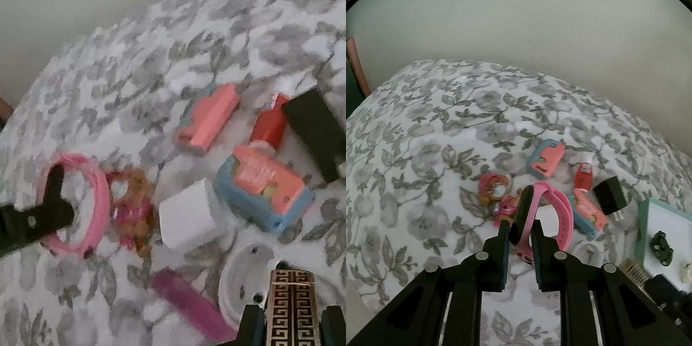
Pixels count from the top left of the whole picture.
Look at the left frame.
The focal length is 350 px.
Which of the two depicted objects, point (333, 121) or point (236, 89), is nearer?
point (333, 121)

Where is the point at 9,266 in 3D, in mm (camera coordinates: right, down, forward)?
(-234, 113, 434)

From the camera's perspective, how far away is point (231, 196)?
9.53 inches

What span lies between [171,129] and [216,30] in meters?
0.163

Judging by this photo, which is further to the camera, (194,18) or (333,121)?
(194,18)

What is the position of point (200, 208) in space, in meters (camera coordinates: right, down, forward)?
(0.019, 0.024, 0.238)

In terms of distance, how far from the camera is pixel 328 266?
0.187 m

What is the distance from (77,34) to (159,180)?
28.06 inches

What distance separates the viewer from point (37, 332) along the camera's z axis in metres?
0.329

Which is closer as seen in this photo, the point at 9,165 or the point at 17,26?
the point at 9,165

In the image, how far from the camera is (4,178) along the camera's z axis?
0.609m

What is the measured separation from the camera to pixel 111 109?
0.458 meters

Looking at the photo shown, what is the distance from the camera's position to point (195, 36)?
1.453 feet

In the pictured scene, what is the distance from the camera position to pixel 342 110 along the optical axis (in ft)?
0.787

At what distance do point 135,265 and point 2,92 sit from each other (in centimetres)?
153.8

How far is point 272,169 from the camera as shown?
226 millimetres

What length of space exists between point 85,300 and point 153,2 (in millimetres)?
564
